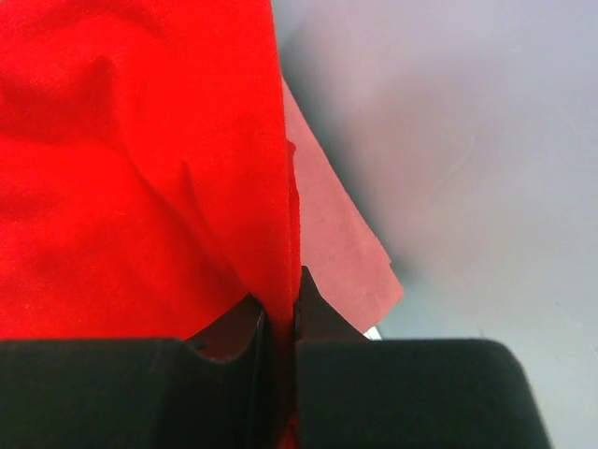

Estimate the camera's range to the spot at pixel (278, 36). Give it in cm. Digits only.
24

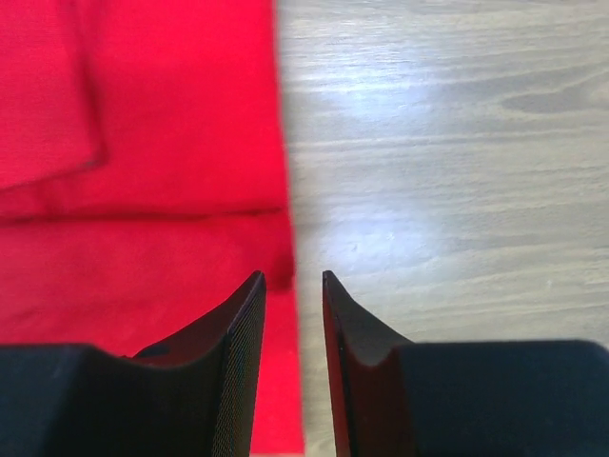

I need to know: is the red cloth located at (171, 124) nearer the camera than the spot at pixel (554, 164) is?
Yes

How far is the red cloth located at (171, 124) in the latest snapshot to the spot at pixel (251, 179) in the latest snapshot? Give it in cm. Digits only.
4

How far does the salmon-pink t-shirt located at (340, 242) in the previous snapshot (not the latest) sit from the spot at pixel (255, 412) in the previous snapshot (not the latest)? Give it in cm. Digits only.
15

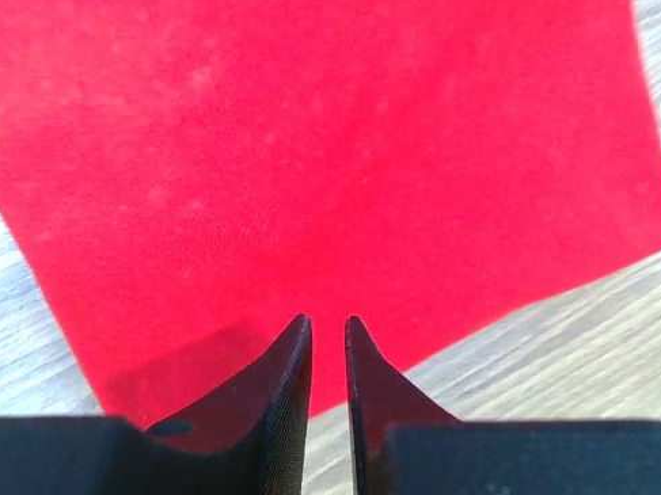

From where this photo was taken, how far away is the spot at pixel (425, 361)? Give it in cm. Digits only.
21

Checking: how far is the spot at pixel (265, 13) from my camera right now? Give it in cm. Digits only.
17

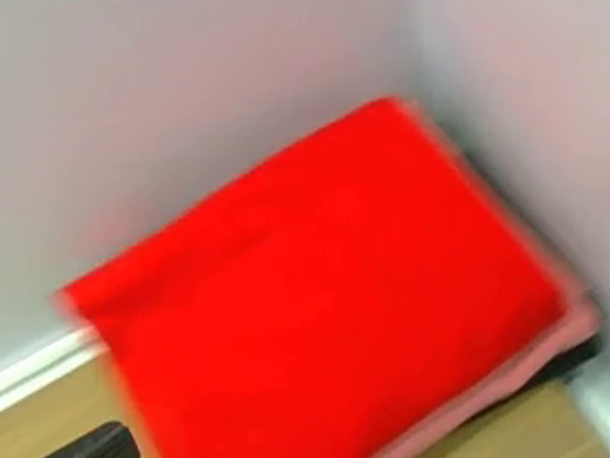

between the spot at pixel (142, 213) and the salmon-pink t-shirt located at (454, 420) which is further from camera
spot at pixel (142, 213)

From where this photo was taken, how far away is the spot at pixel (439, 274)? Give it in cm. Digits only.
47

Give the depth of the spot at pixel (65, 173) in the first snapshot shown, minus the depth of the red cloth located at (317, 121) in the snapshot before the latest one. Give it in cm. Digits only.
-3

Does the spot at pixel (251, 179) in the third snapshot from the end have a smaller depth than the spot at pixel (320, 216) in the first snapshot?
Yes

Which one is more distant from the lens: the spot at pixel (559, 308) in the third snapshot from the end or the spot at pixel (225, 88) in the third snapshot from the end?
spot at pixel (559, 308) in the third snapshot from the end

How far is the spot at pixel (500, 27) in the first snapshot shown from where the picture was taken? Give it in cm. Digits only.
13

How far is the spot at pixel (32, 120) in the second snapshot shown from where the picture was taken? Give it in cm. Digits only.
16

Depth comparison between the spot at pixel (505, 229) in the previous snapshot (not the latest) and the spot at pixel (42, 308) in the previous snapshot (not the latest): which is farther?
spot at pixel (505, 229) in the previous snapshot (not the latest)

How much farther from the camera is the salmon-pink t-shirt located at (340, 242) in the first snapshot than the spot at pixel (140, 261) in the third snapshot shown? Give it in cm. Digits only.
5

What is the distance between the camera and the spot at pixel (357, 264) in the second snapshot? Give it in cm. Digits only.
20

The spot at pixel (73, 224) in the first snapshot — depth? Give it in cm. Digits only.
16

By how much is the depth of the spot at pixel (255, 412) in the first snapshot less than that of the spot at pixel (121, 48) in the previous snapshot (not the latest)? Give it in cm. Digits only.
9

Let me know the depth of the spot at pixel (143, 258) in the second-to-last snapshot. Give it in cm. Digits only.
17

